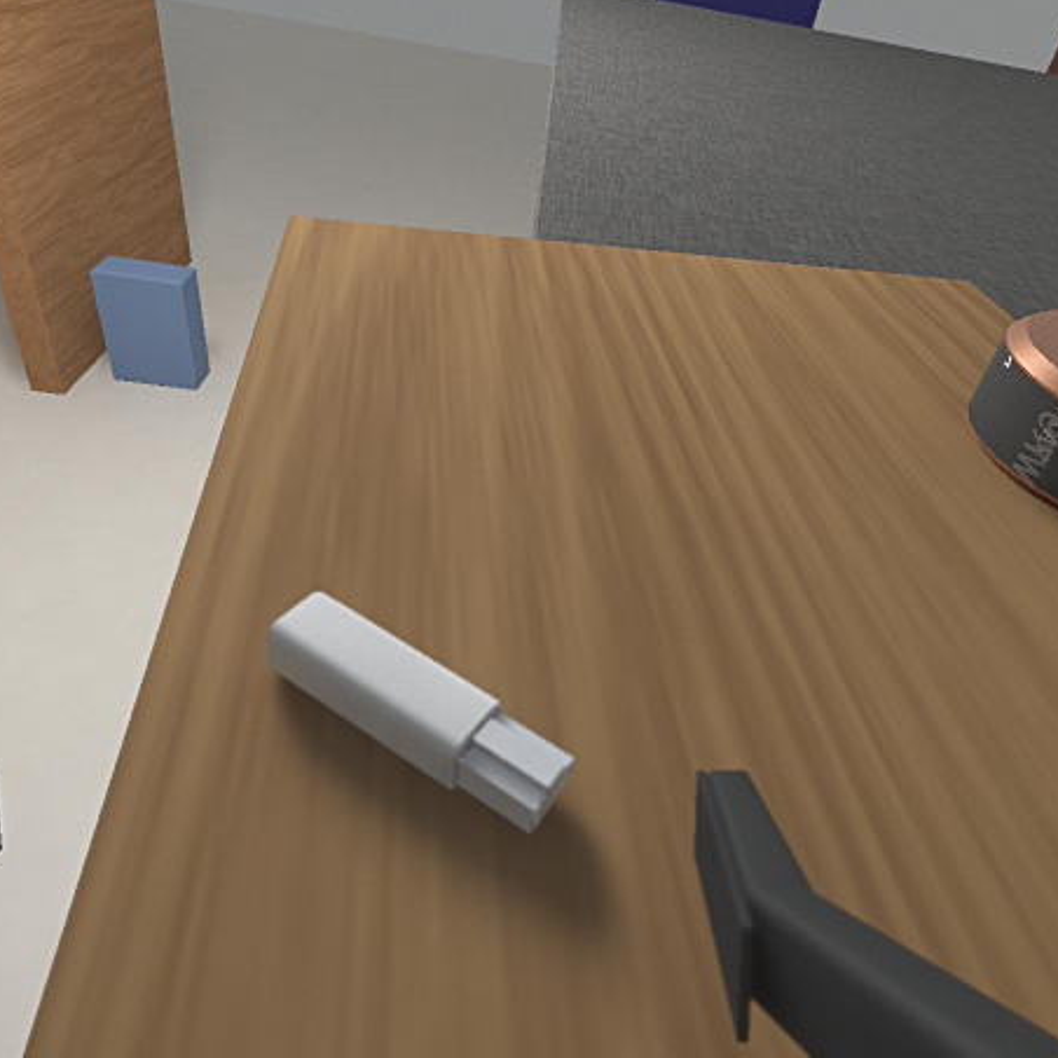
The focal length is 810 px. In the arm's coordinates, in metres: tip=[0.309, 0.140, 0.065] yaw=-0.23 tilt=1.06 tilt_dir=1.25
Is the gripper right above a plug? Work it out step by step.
Plug: at (417, 708)
Spot straight below the gripper: (349, 865)
Error right in the picture ≈ 0.007 m
Error up in the picture ≈ 0.020 m
Picture right, in the arm's axes = (cos(yaw), sin(yaw)) = (cos(-0.23), sin(-0.23)) = (0.974, -0.228)
Picture up, in the arm's axes = (-sin(yaw), cos(yaw)) = (0.228, 0.974)
Move = error right · picture right + error up · picture up = 0.007 · (0.974, -0.228) + 0.020 · (0.228, 0.974) = (0.011, 0.018) m
New position = tip + move = (0.309, 0.140) + (0.011, 0.018) = (0.320, 0.158) m
Length of the move = √(0.011² + 0.018²) = 0.021 m
Lined up (within 0.02 m)? 0.021 ≥ 0.02, so no
